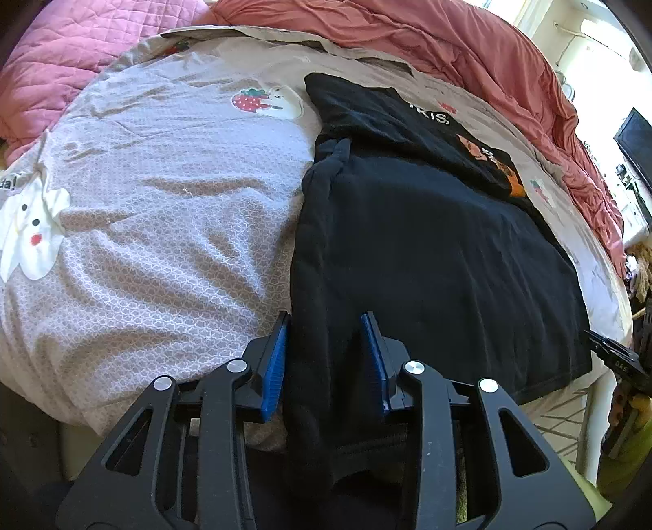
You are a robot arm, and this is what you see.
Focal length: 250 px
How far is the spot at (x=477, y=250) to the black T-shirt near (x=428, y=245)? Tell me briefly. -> Straight line: 5.4 centimeters.
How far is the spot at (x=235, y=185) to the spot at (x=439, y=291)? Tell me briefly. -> Straight line: 15.2 centimeters.
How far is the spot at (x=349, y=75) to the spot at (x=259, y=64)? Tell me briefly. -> Straight line: 16.4 centimeters.
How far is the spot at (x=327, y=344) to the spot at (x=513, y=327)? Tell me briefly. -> Straight line: 15.1 centimeters.
